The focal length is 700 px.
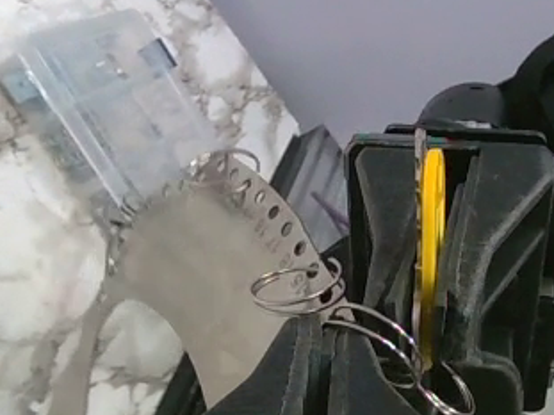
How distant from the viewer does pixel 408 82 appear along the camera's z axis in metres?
0.804

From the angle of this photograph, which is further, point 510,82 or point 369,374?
point 510,82

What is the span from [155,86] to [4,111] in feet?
0.377

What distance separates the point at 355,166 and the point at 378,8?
0.595 meters

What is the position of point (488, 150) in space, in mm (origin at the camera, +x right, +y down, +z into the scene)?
(60, -16, 195)

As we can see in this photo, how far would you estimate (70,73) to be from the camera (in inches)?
19.15

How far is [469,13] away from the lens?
0.741 m

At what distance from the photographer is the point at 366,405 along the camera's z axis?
3.60 inches

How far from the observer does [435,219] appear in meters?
0.142

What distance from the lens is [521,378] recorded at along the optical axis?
0.219 metres

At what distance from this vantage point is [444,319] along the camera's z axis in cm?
13.5

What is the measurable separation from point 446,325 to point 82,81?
40.9cm

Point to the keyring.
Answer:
(296, 289)

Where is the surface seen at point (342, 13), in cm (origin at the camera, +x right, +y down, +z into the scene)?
(7.4, -21.3, 77.7)

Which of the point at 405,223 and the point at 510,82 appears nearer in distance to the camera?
the point at 405,223

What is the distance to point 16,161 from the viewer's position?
480 millimetres

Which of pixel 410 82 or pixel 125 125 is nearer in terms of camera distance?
pixel 125 125

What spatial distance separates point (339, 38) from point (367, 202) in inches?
25.09
